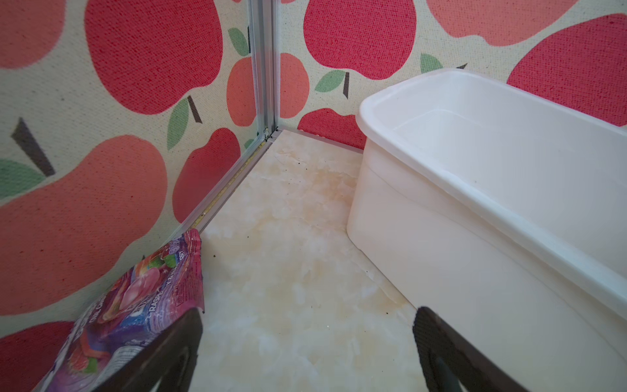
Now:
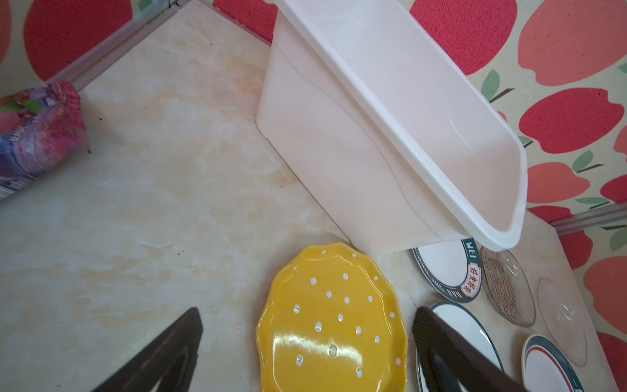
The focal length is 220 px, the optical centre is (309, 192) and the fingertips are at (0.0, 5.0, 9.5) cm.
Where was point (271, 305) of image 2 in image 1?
out of view
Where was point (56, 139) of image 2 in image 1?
[180, 303]
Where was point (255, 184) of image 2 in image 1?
[356, 312]
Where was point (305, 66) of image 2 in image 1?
[406, 185]
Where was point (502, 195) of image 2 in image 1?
out of view
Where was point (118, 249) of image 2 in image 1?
out of view
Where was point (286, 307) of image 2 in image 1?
out of view
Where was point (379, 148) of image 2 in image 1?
[553, 287]
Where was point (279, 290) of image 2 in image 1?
out of view
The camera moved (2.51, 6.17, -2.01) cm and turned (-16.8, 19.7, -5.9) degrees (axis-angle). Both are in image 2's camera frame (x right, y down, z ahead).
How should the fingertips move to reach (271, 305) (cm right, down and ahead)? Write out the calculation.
Match in image 1: out of view, so can't triangulate
Depth by eye ~ 24.0 cm
Right of the camera ~ -4.1 cm
Down from the camera ~ 11.7 cm
From the fingertips = (right, down, depth) - fingertips = (-4.1, 11.7, 24.0) - (0.0, 5.0, 9.5) = (-4.1, 6.7, 14.5) cm
Between the fingers? no
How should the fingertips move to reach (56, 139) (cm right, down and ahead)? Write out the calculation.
Match in image 1: (180, 303)
Lens distortion: small, but non-square pixels can throw off triangulation
Depth by eye ~ 17.2 cm
Right of the camera ~ -19.9 cm
Down from the camera ~ -3.9 cm
From the fingertips = (right, down, depth) - fingertips = (-19.9, -3.9, 17.2) - (0.0, 5.0, 9.5) = (-19.9, -8.9, 7.7) cm
Between the fingers? no
